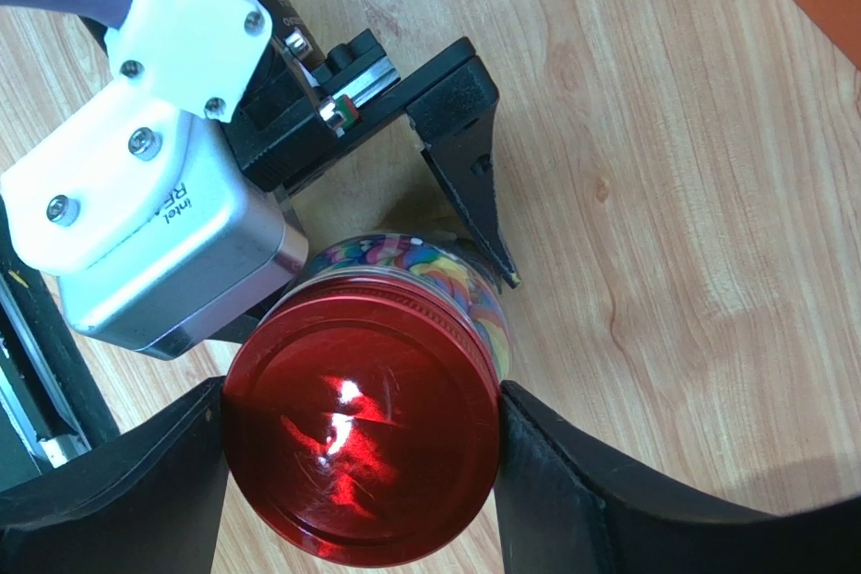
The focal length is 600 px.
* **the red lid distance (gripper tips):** 2.6 centimeters
